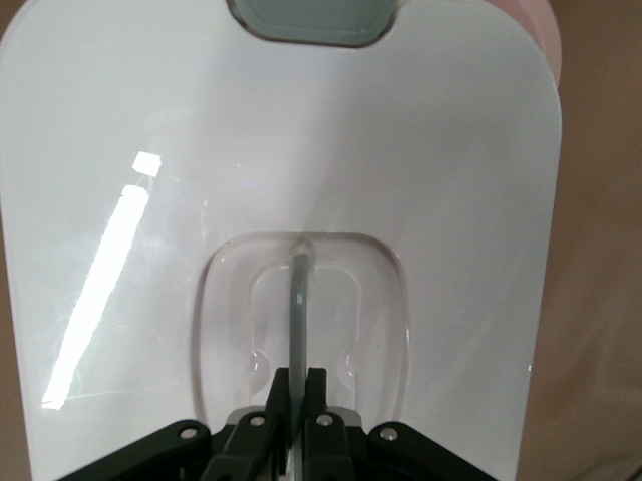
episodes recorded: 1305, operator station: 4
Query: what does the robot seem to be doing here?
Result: Gripping the thin bar on a white lid
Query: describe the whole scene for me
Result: A black gripper is at a thin grey bar over a recess in a glossy white plastic panel that looks like a lid. A grey-green clip-like piece sits at the panel's far edge, with a bit of something pink behind it. The surface around it is brown.
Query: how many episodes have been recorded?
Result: 1305 episodes have been recorded.
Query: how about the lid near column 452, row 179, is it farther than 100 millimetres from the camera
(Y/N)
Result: Y
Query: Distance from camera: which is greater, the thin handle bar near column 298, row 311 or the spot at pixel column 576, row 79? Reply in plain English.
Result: Of the thin handle bar near column 298, row 311 and the spot at pixel column 576, row 79, the more remote from the camera is the spot at pixel column 576, row 79.
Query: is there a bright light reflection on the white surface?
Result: Yes, on the left side.
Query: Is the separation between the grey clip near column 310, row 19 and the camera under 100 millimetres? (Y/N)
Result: N
